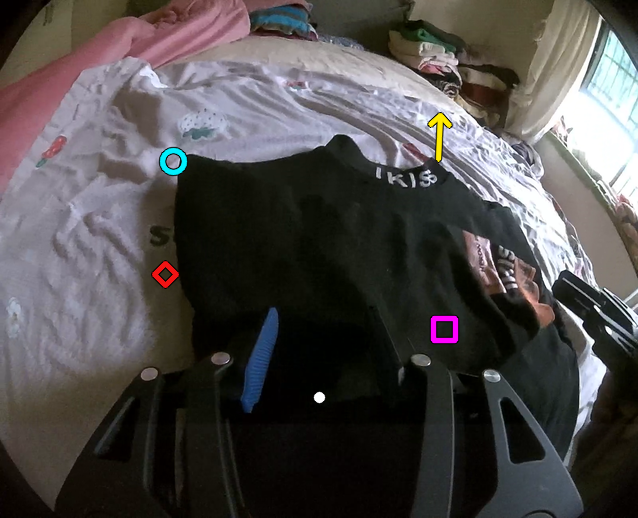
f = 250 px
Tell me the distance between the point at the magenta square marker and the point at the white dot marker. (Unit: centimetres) 9.4 cm
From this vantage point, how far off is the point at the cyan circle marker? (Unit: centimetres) 17.9 cm
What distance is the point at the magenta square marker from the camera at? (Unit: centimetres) 14.4 cm
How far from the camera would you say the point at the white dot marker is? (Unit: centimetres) 10.7 cm
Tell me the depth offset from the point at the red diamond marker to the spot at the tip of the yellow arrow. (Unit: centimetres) 35.8 cm
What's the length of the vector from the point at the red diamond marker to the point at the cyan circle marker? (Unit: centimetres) 10.8 cm
